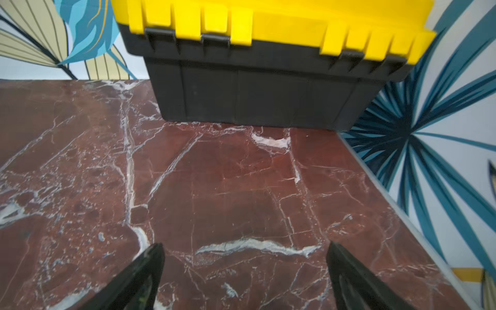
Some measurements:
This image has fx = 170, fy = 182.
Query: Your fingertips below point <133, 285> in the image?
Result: no
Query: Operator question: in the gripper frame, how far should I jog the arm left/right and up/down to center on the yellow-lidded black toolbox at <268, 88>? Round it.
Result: 3 centimetres right / 5 centimetres up
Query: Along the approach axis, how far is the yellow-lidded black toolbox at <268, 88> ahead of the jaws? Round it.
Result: roughly 19 centimetres
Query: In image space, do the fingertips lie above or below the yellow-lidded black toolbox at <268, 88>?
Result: below
